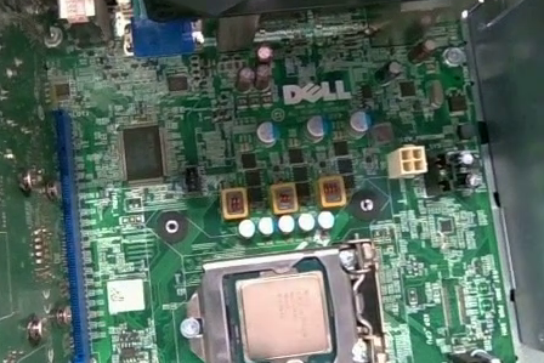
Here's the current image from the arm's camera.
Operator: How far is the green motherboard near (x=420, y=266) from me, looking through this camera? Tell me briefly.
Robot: Maybe 7.3 inches.
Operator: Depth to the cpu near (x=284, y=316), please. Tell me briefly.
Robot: Somewhere near 6.9 inches.
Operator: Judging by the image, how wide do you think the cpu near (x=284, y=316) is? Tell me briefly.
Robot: Maybe 1.2 inches.
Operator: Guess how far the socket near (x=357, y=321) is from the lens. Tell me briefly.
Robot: 7.1 inches.
